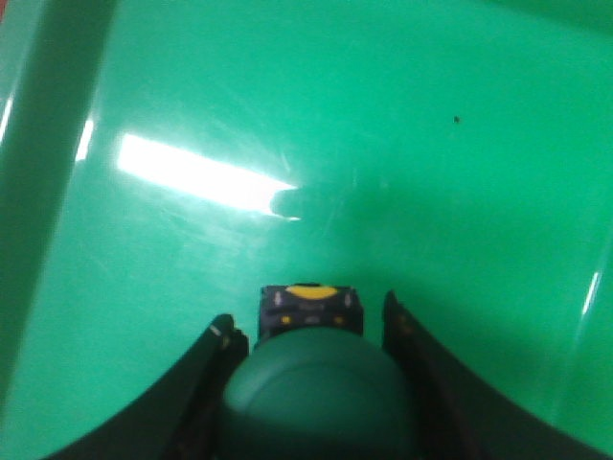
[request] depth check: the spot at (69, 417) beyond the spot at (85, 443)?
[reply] Yes.
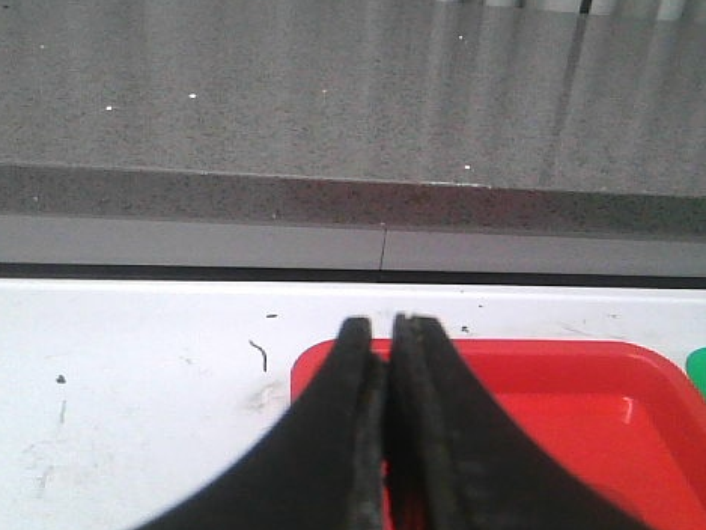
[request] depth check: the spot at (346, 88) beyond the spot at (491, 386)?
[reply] Yes.
